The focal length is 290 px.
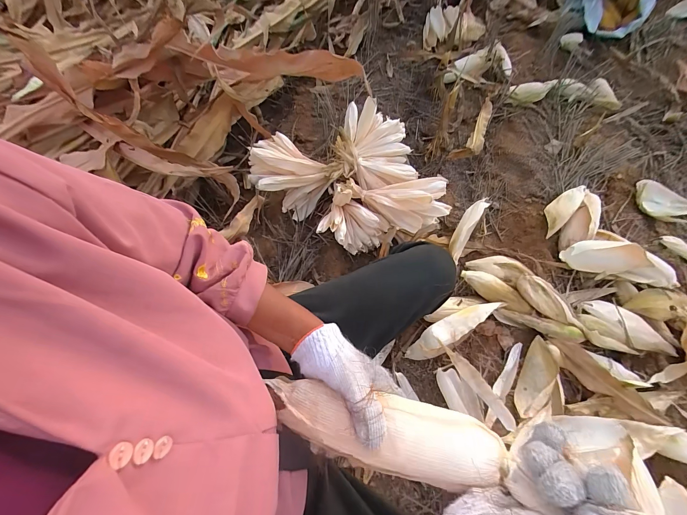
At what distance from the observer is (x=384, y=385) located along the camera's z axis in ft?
0.962

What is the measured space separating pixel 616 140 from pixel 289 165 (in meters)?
1.097

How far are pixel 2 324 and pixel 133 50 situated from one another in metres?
0.754

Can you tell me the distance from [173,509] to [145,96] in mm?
1075

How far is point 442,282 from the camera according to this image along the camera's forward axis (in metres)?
0.421

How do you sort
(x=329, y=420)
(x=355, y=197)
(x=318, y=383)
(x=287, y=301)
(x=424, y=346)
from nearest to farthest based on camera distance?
(x=329, y=420)
(x=318, y=383)
(x=287, y=301)
(x=424, y=346)
(x=355, y=197)

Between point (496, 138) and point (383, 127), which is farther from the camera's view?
point (496, 138)

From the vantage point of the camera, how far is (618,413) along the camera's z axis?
0.661 metres

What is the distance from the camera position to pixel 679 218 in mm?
1009

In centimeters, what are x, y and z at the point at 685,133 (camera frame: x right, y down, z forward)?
(139.3, -50.4, 117.8)

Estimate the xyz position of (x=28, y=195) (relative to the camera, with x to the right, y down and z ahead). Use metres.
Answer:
(-0.180, -0.036, 0.166)

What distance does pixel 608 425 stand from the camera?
0.618m

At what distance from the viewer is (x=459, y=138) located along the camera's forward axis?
111.6 cm

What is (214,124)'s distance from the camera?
900 mm

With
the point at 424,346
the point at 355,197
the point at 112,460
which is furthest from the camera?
the point at 355,197

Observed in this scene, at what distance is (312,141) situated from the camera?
3.890 feet

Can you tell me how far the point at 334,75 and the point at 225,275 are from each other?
1.881ft

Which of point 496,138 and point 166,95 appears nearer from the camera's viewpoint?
point 166,95

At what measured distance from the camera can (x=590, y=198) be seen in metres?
0.876

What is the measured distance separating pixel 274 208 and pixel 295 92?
27.81 inches

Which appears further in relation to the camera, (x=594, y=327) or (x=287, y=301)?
(x=594, y=327)

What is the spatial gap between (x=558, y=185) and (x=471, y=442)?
1032 millimetres

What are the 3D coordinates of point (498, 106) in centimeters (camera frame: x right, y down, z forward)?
(59.4, -57.7, 110.6)
